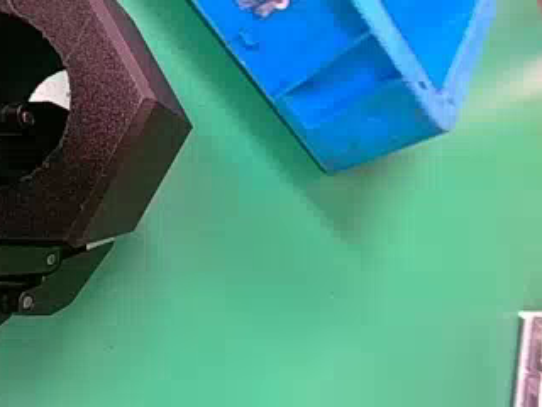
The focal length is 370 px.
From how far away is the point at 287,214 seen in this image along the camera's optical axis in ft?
0.897

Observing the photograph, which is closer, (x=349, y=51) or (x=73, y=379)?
(x=73, y=379)

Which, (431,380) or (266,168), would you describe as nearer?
(266,168)

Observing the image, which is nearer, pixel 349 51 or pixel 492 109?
pixel 349 51

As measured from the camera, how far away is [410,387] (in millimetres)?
314

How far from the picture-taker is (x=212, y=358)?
0.212 meters

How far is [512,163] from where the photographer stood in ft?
1.900

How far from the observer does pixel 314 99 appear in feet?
0.858

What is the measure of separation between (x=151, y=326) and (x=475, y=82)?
23.02 inches

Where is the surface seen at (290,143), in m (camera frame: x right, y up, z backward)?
(0.015, 0.048, -0.292)

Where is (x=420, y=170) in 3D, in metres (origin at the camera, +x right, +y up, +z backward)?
(0.165, 0.037, -0.409)

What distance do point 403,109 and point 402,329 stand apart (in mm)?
198

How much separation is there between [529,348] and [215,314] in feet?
1.363

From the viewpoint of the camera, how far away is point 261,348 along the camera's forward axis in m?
0.233

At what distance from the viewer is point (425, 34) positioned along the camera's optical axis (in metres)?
0.362

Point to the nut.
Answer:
(124, 128)

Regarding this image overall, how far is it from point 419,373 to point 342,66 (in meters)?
0.269

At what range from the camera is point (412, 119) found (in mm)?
233
